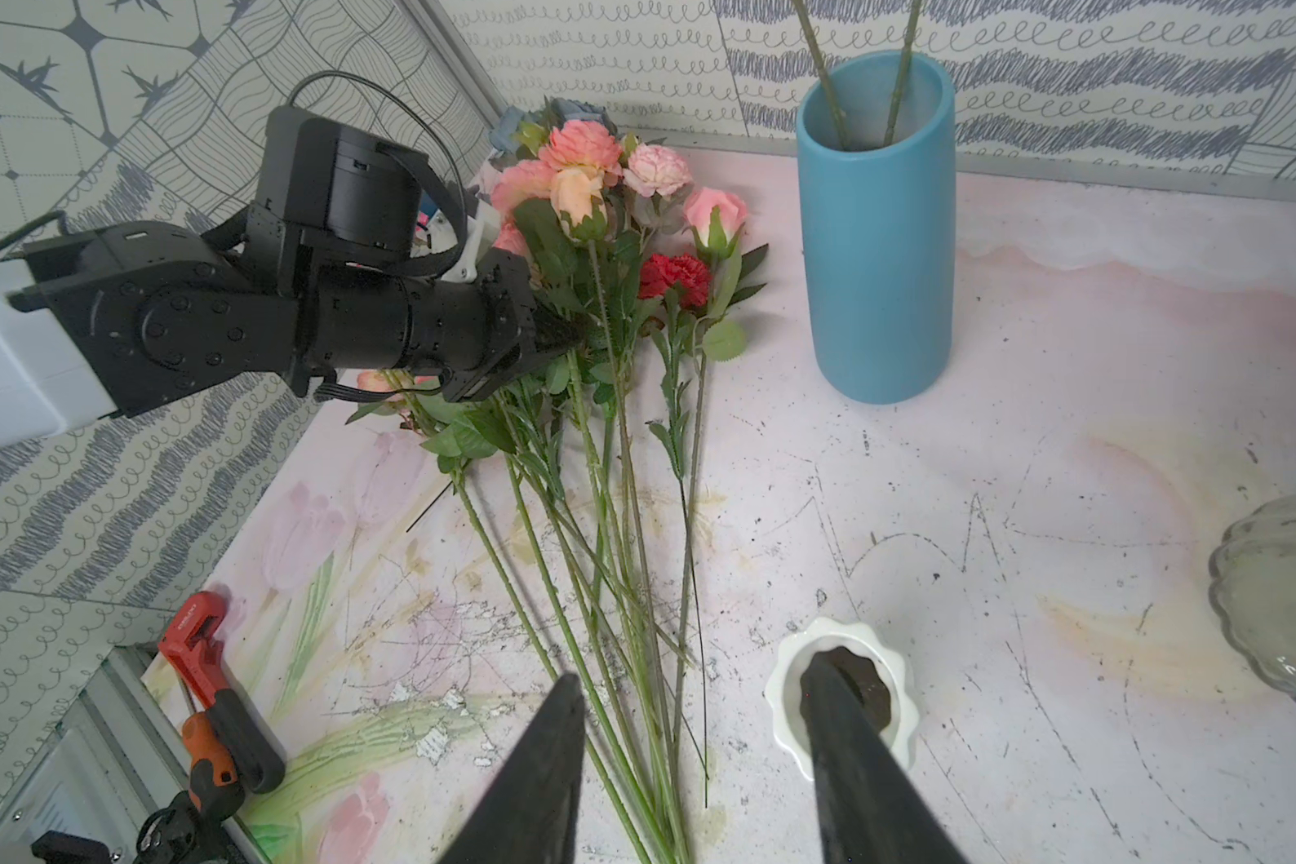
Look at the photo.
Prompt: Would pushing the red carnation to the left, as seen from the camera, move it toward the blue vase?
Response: no

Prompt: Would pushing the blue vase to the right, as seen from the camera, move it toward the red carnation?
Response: no

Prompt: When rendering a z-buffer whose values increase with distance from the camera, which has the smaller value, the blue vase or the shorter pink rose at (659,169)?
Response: the blue vase

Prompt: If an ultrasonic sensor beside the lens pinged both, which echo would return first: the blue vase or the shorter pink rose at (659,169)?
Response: the blue vase

